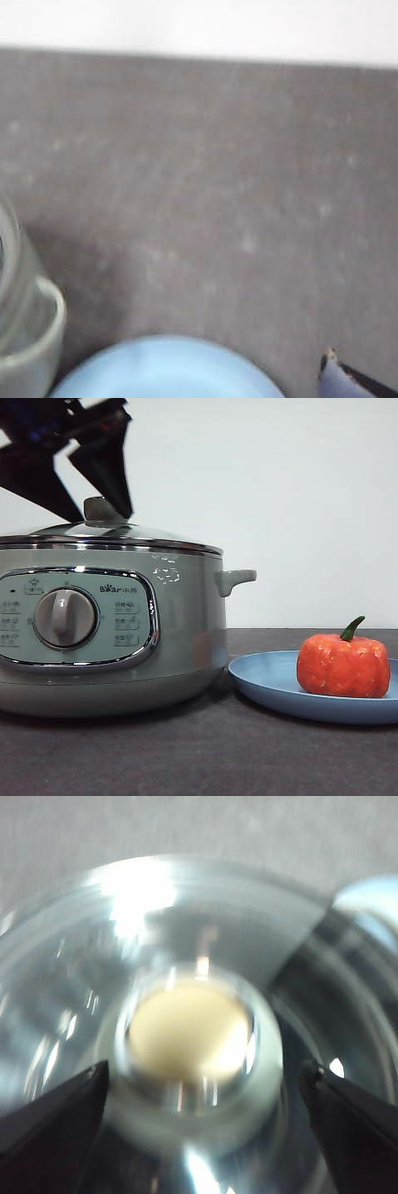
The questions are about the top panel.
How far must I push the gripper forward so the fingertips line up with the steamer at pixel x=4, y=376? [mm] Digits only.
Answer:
171
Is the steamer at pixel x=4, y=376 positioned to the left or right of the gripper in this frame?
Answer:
left
